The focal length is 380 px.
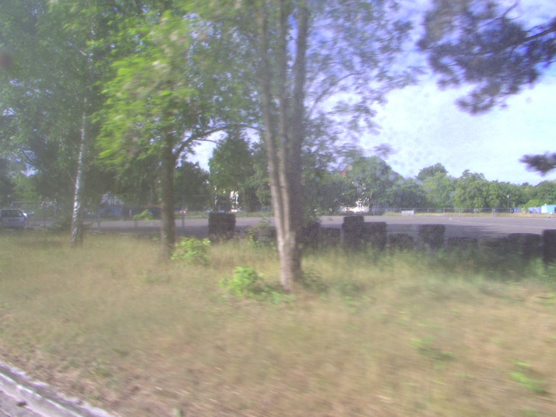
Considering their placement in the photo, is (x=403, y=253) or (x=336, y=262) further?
(x=403, y=253)

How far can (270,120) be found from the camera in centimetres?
537

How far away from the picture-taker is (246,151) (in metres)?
8.32

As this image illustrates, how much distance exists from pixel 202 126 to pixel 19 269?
4.71 meters

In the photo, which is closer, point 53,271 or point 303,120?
point 303,120

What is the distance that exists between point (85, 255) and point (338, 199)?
6261mm

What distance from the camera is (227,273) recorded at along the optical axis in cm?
720

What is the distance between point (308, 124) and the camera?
18.7 ft

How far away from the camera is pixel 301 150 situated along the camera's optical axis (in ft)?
18.4

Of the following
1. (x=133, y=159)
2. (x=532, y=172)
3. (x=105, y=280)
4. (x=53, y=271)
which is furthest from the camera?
(x=53, y=271)

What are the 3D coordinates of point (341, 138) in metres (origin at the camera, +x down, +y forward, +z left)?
(-1.07, 5.99, -1.02)

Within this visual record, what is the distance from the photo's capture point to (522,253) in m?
6.91

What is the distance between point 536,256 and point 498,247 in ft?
4.15

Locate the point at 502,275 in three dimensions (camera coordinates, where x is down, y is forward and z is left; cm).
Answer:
(118, 675, -410)

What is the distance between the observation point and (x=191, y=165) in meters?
8.58

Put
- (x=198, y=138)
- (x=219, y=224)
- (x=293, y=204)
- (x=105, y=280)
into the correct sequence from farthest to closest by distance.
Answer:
(x=219, y=224) → (x=198, y=138) → (x=105, y=280) → (x=293, y=204)

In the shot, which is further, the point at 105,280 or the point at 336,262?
the point at 336,262

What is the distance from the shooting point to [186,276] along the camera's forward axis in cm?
650

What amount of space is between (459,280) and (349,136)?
2915 mm

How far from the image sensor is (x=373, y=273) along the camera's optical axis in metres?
6.87

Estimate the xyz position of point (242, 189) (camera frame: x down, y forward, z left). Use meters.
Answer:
(-0.44, 9.05, 0.85)

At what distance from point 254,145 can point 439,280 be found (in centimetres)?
536

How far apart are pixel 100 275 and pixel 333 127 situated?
4926 mm
